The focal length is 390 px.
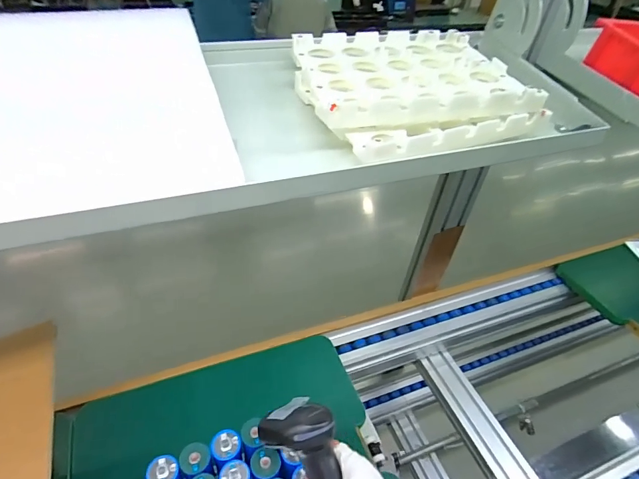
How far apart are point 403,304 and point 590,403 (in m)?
1.093

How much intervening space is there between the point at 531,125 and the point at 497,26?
23.6 cm

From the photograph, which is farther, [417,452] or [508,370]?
[508,370]

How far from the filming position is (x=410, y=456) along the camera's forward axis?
1.193 metres

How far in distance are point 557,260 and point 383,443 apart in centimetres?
80.7

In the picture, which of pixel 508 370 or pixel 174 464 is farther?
pixel 508 370

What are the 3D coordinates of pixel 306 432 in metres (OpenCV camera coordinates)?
(-0.015, 0.212, 0.433)

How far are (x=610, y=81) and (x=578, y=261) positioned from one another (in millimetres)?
1047

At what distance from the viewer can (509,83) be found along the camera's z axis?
44.3 centimetres

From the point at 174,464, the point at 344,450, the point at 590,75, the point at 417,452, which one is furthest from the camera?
the point at 417,452

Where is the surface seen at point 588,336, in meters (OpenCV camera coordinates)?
(0.954, 0.344, 1.416)

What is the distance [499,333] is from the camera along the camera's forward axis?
4.377ft

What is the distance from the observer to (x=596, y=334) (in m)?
1.397

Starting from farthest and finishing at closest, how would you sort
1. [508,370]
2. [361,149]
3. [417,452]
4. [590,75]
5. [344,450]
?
[508,370]
[417,452]
[590,75]
[344,450]
[361,149]

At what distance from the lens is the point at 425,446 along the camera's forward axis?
3.973 ft

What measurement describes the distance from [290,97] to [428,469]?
3.772 ft

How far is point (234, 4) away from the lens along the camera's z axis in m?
2.510

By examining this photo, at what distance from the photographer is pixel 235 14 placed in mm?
2555

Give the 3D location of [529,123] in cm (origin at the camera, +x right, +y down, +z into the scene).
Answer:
(22.9, -12.7, 43.6)

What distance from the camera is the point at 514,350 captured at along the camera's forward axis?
1427mm

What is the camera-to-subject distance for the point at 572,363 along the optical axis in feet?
4.913

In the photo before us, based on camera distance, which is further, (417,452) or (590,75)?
(417,452)

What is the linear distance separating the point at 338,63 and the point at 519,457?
870mm
